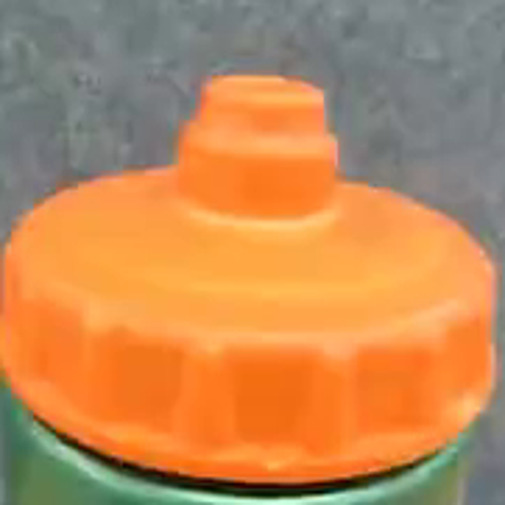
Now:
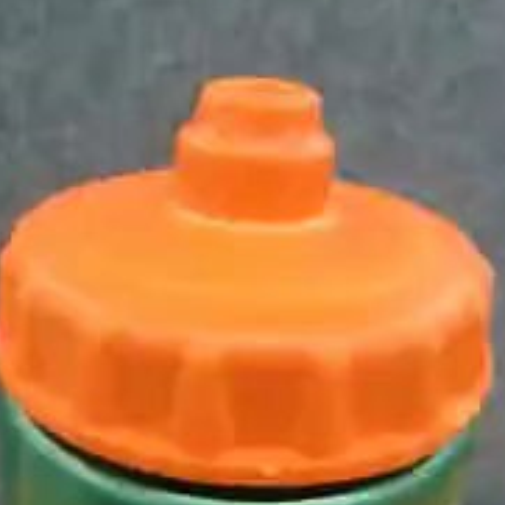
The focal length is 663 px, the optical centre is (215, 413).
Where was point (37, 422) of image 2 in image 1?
moved
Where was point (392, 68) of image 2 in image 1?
out of view
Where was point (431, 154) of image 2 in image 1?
out of view
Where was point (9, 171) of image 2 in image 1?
out of view
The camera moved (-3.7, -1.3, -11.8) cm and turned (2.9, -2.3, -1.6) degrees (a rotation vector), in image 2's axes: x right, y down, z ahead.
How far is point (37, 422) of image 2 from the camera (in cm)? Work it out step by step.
Match in image 1: it moved, so can't triangulate
Depth ≈ 7.8 cm
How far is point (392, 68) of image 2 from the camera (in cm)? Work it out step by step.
Match in image 1: out of view, so can't triangulate
Depth ≈ 30.5 cm
